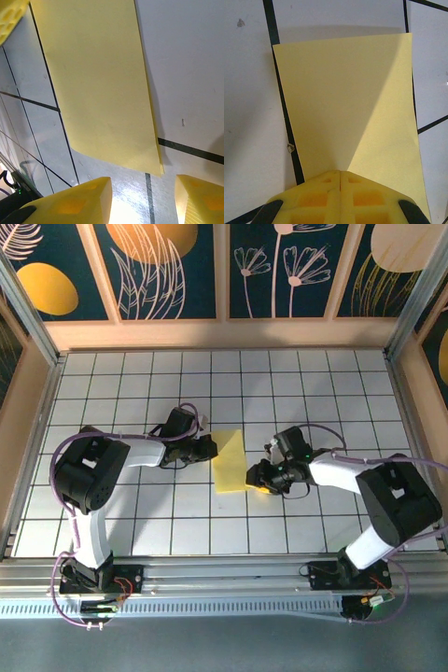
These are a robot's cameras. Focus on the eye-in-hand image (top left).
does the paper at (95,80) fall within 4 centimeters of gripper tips no
